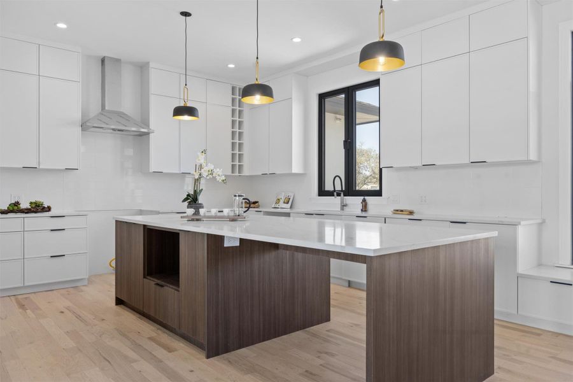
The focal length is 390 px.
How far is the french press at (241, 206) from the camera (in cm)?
341.0
